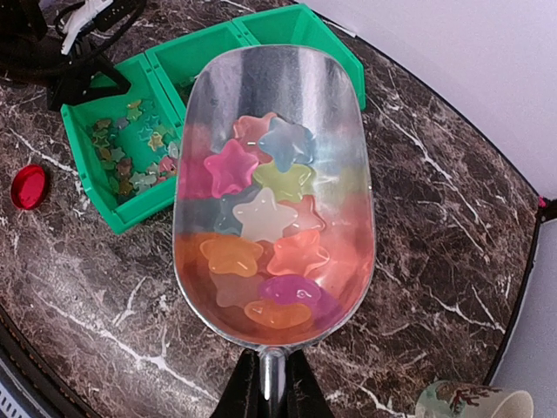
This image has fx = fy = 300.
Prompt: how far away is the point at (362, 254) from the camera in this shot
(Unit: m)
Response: That's 0.084 m.

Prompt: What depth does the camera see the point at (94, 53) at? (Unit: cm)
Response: It's about 22.0 cm away.

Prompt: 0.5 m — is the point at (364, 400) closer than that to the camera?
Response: yes

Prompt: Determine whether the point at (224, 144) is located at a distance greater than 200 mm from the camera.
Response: no

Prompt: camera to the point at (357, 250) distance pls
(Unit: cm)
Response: Roughly 8.5 cm.

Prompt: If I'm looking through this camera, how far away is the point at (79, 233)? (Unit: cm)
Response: Roughly 31.8 cm from the viewpoint.

